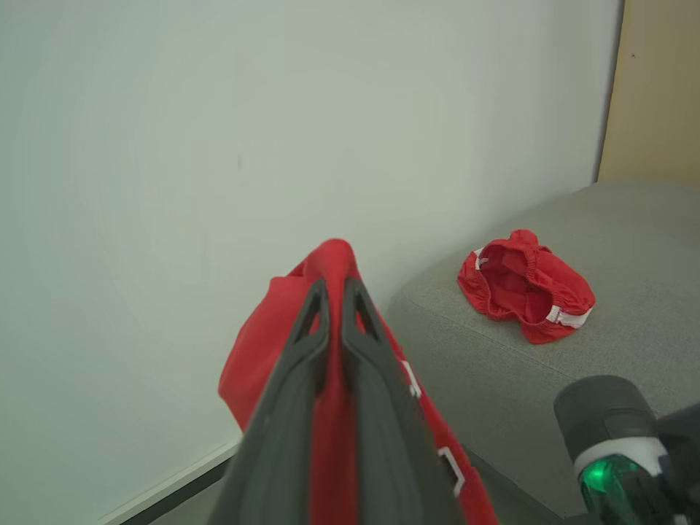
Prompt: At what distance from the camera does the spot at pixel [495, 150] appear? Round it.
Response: 100 cm

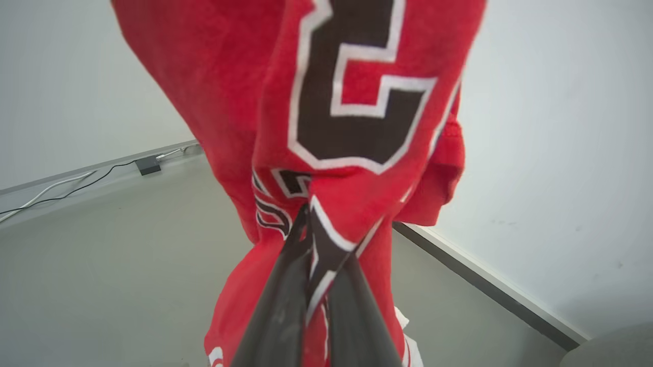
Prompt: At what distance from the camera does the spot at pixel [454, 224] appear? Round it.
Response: 61 cm

